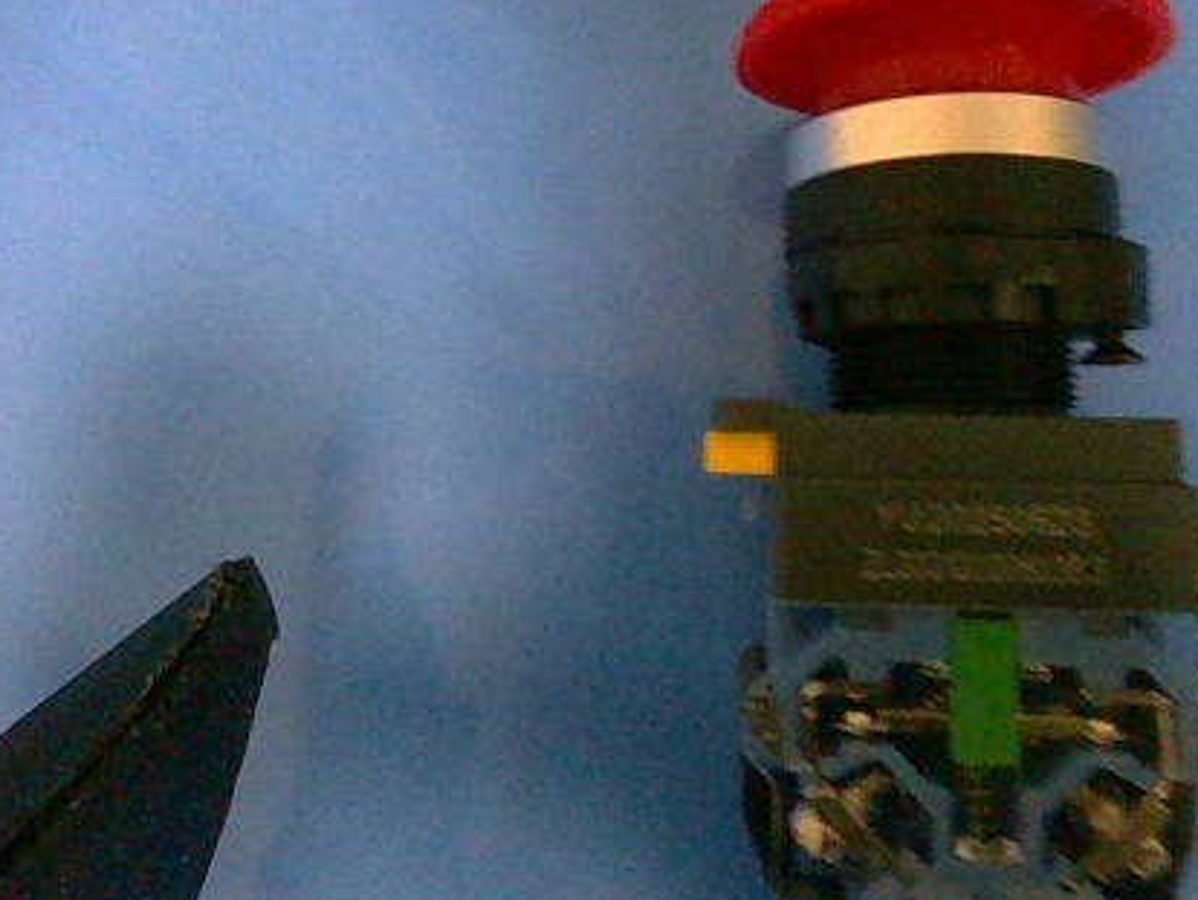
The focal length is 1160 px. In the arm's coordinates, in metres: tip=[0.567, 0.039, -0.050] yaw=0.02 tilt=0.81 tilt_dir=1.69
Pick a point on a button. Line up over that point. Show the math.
Button: pixel (976, 493)
Where the gripper would land: (713, 589)
Error right in the picture ~ 0.020 m
Error up in the picture ~ 0.005 m
Picture right, in the arm's axes = (cos(yaw), sin(yaw)) = (cos(0.02), sin(0.02)) = (1.000, 0.020)
Picture up, in the arm's axes = (-sin(yaw), cos(yaw)) = (-0.020, 1.000)
Move = error right * picture right + error up * picture up = 0.020 * (1.000, 0.020) + 0.005 * (-0.020, 1.000) = (0.020, 0.005) m
Goal = tip + move = (0.567, 0.039) + (0.020, 0.005) = (0.587, 0.044) m
Length of the move = sqrt(0.020**2 + 0.005**2) = 0.021 m
Lined up before moving (within 0.02 m)? 0.021 >= 0.02, so no
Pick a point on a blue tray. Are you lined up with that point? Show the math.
Blue tray: pixel (212, 201)
Where the gripper would land: (713, 589)
Error right in the picture ~ -0.057 m
Error up in the picture ~ 0.042 m
Picture right, in the arm's axes = (cos(yaw), sin(yaw)) = (cos(0.02), sin(0.02)) = (1.000, 0.020)
Picture up, in the arm's axes = (-sin(yaw), cos(yaw)) = (-0.020, 1.000)
Move = error right * picture right + error up * picture up = -0.057 * (1.000, 0.020) + 0.042 * (-0.020, 1.000) = (-0.058, 0.041) m
Goal = tip + move = (0.567, 0.039) + (-0.058, 0.041) = (0.509, 0.080) m
Length of the move = sqrt((-0.058)**2 + 0.041**2) = 0.071 m
Lined up (within 0.02 m)? 0.071 >= 0.02, so no
